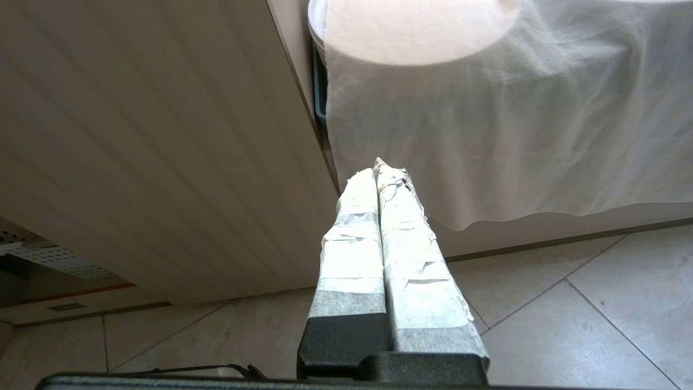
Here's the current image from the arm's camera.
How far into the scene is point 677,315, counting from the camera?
About 60.1 centimetres
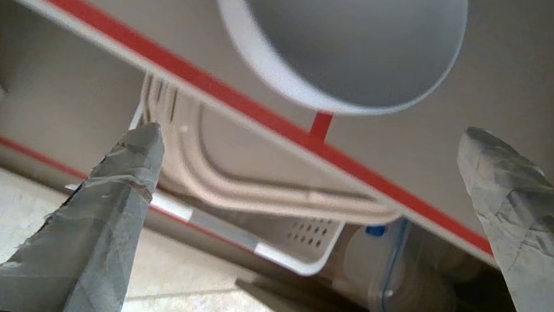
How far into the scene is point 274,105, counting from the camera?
About 20.7 centimetres
